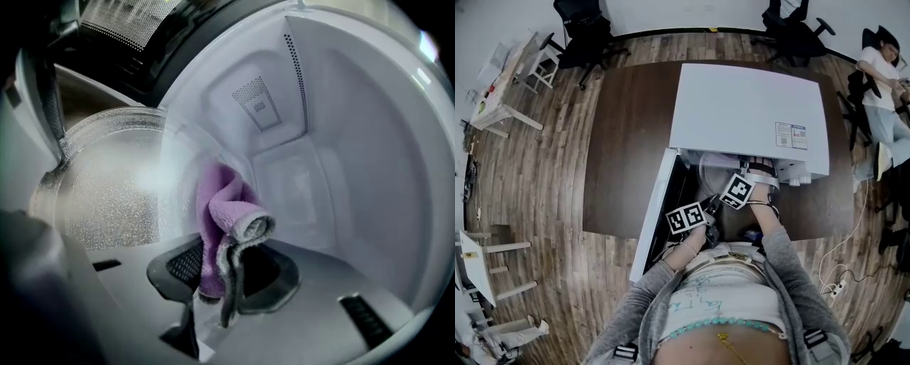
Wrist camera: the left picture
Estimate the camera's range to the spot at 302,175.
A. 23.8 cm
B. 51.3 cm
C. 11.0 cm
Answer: A
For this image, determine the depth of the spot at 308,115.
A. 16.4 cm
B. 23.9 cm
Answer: A
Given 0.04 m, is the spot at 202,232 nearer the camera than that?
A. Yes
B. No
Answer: B
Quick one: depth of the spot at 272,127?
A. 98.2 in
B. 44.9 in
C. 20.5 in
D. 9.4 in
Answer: D
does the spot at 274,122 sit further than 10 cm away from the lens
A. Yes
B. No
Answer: A
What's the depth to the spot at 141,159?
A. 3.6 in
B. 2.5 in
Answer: A
